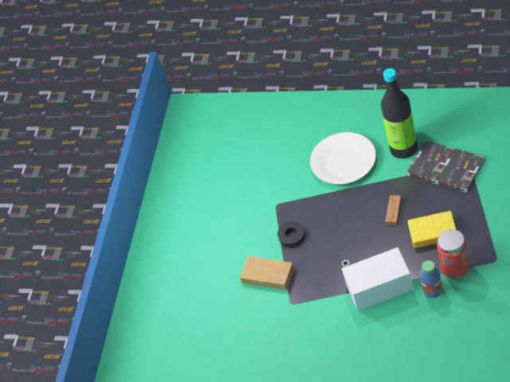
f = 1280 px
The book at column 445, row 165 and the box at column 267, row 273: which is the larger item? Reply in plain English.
The bigger one is the book.
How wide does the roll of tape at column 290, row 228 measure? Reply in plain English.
I'd estimate 0.07 meters.
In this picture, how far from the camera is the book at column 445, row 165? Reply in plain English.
Looks like 3.39 meters.
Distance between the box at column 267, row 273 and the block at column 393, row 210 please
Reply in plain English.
Just about 0.37 meters.
